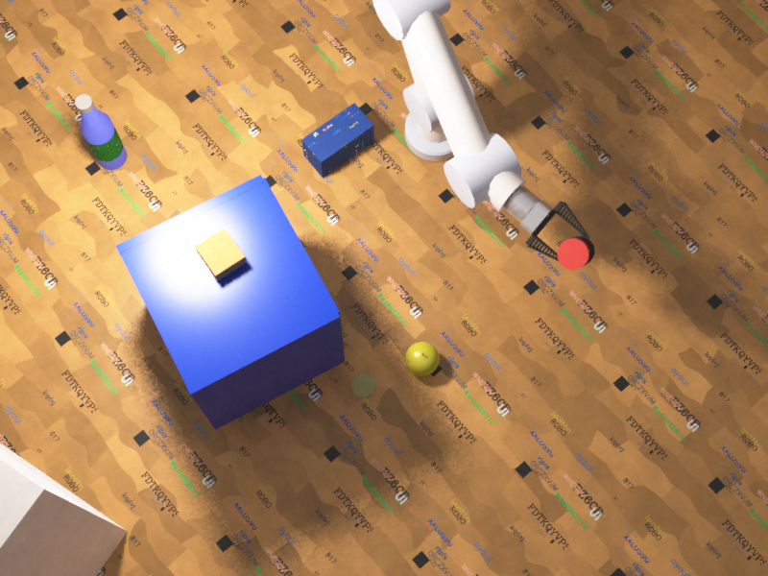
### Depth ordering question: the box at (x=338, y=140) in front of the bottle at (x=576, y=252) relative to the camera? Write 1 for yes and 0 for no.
0

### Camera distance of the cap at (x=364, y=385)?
about 2.09 m

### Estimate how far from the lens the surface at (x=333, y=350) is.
about 2.01 m

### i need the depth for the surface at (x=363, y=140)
about 2.21 m

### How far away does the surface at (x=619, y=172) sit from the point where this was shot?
about 2.24 m

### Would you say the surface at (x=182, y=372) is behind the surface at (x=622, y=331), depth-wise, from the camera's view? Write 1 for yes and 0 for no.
0

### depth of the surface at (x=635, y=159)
about 2.25 m

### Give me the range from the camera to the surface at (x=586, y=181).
about 2.23 m

